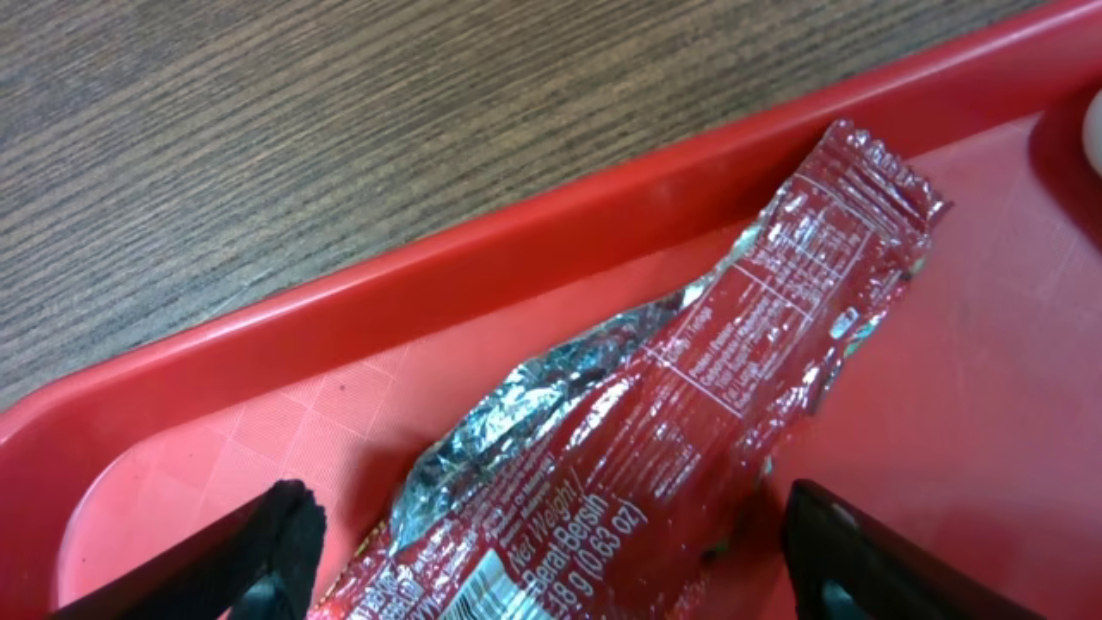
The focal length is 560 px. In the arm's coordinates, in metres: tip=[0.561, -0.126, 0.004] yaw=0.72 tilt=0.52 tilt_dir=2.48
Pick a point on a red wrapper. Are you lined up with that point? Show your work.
Red wrapper: pixel (579, 539)
Where the gripper would land: (548, 508)
Gap right in the image ~ 0.006 m
Gap up in the image ~ -0.004 m
Image right, in the arm's axes = (cos(yaw), sin(yaw)) = (cos(0.72), sin(0.72)) = (0.752, 0.659)
Image up, in the arm's axes = (-sin(yaw), cos(yaw)) = (-0.659, 0.752)
Move = gap right * image right + gap up * image up = 0.006 * (0.752, 0.659) + (-0.004) * (-0.659, 0.752) = (0.007, 0.001) m
Goal = tip + move = (0.561, -0.126) + (0.007, 0.001) = (0.568, -0.125) m
Length of the move = sqrt(0.007**2 + 0.001**2) = 0.007 m
Lined up (within 0.02 m)? 0.007 < 0.02, so yes
